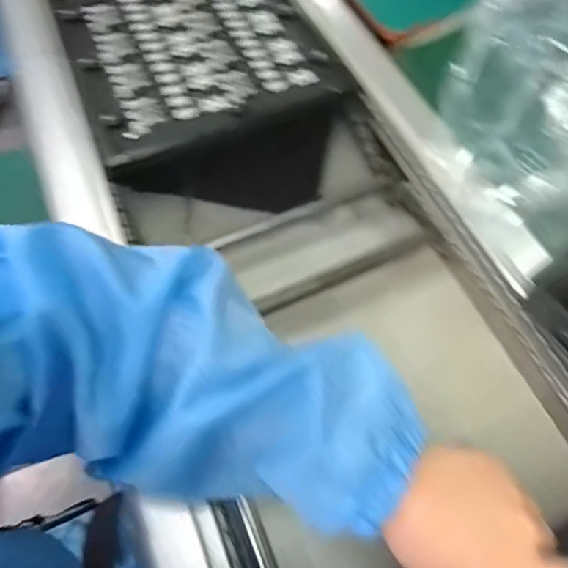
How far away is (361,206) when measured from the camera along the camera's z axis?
0.575 metres

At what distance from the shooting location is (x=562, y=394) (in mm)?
397

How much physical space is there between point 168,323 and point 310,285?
247 millimetres

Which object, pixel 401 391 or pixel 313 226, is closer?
pixel 401 391

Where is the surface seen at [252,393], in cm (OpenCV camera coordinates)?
(-1.4, 5.5, 25.5)

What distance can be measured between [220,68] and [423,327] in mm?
387

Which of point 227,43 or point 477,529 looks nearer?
point 477,529

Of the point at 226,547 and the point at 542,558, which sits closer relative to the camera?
the point at 542,558

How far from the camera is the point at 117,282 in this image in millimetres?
281

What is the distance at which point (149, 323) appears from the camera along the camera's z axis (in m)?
0.277

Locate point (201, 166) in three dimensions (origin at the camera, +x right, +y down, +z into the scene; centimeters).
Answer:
(-8.9, -13.4, 55.4)

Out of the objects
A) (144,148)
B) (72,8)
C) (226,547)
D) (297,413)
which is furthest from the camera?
(72,8)

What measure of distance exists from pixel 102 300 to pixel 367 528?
183 mm

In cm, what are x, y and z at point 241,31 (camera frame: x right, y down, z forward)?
(-5.0, -31.5, 59.4)

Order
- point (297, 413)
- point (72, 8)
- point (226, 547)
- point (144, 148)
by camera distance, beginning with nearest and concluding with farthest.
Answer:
point (297, 413)
point (226, 547)
point (144, 148)
point (72, 8)

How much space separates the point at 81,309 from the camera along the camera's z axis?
26.8 cm

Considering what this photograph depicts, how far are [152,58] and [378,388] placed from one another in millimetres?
493

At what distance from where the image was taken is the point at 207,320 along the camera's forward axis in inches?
11.14

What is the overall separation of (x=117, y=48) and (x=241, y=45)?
14.8 centimetres

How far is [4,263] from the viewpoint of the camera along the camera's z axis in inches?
10.84

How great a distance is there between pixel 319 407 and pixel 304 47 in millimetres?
483

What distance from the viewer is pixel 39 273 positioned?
0.268 metres

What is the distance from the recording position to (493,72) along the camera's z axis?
435mm
